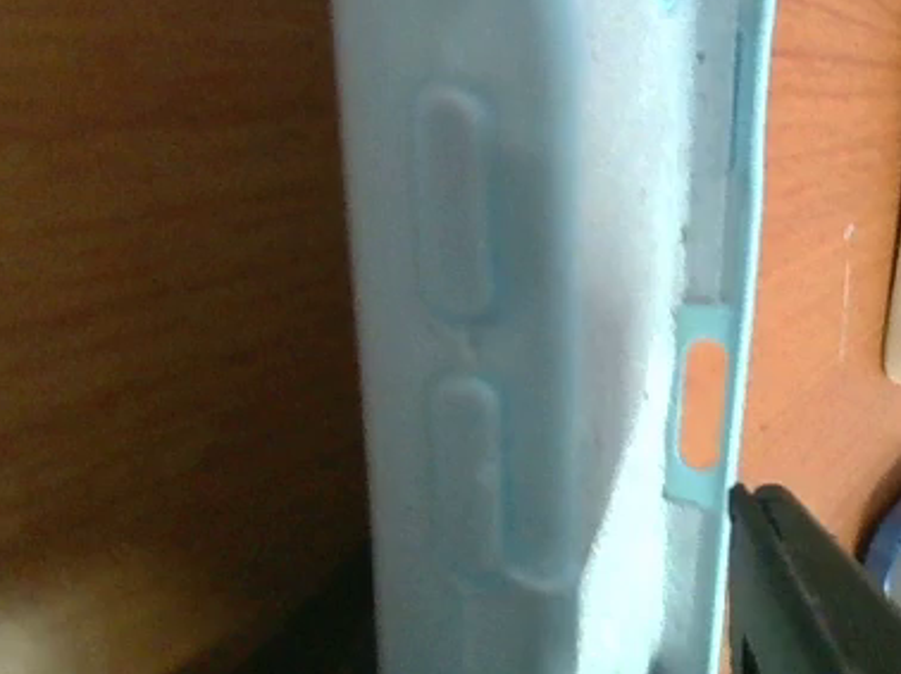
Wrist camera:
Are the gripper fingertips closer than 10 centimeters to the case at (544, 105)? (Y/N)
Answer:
Y
